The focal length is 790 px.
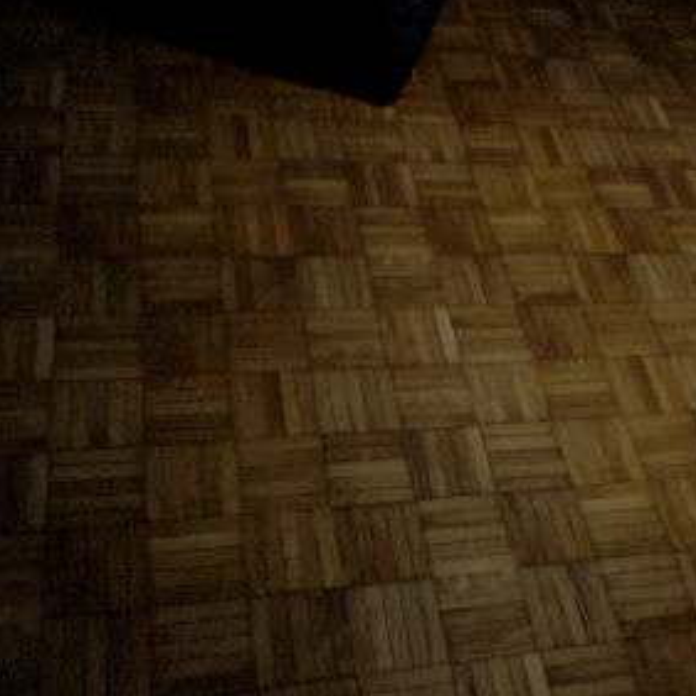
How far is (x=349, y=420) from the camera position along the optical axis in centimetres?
244

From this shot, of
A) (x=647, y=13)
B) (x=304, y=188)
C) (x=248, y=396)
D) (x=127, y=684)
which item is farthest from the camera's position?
(x=647, y=13)

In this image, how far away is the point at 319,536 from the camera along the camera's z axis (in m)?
2.17

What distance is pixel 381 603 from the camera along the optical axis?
6.72ft

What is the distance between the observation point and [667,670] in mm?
1969

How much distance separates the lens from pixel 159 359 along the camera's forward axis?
253cm

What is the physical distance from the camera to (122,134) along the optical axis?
3.20 m

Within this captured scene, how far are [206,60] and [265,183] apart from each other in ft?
2.48

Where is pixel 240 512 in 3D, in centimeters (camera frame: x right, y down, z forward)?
(-30, 47, 220)

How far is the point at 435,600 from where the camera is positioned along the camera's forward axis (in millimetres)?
2062

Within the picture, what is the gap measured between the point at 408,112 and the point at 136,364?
1664mm

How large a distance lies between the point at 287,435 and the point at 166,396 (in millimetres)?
379

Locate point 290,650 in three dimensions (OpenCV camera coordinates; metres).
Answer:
(-0.15, 0.78, 1.95)

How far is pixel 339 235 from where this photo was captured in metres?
2.97

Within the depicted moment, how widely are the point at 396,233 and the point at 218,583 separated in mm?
1495

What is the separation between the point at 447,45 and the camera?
385cm

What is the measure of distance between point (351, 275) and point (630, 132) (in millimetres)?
1583

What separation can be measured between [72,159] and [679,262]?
226 cm

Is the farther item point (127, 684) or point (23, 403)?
point (23, 403)

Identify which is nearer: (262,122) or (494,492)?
(494,492)

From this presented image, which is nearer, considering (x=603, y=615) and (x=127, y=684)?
(x=127, y=684)

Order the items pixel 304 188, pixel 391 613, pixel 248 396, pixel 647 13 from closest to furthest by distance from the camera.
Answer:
pixel 391 613 → pixel 248 396 → pixel 304 188 → pixel 647 13

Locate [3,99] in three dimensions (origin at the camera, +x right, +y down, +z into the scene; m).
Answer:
(-1.23, -0.85, 3.26)
